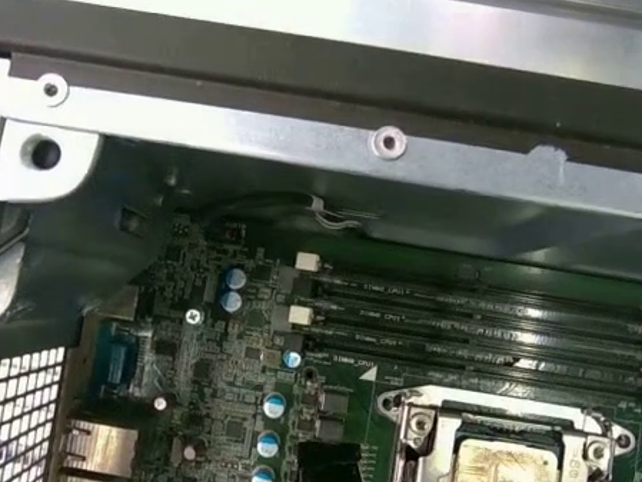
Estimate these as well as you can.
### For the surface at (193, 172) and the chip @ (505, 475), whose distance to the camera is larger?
The chip @ (505, 475)

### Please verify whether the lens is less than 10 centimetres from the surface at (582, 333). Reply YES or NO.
NO

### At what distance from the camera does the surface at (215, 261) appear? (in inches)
Around 8.9 inches

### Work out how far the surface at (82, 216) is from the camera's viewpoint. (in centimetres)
Around 11.4 centimetres

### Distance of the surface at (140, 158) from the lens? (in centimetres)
Around 13.5 centimetres

